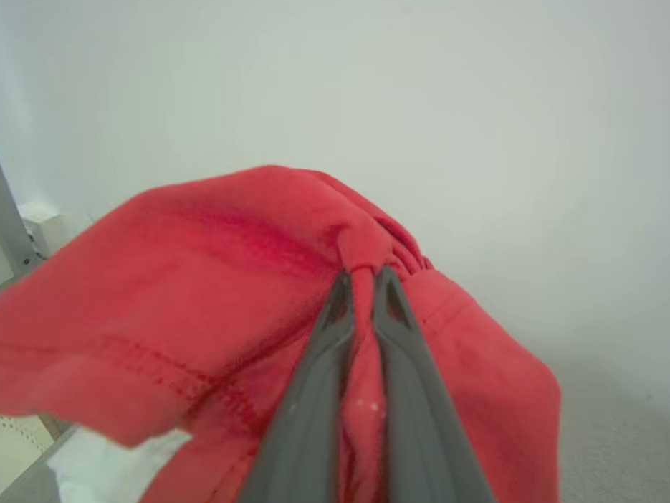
From the viewpoint of this photo, the spot at (663,80) is 31.0 centimetres away.
Seen from the camera, the spot at (117,82) lies at a depth of 53.1 centimetres.
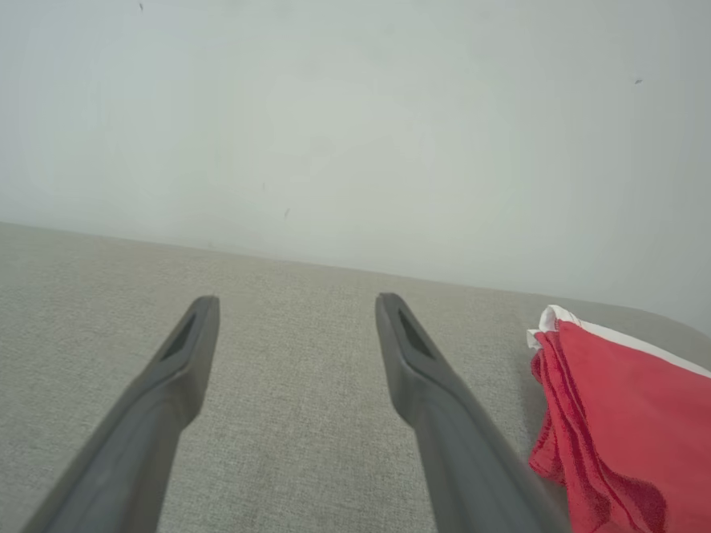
From the viewpoint of this photo, the spot at (322,144) is 51.6 centimetres away.
Seen from the camera, the spot at (555,117) lies at a depth of 48.1 centimetres.
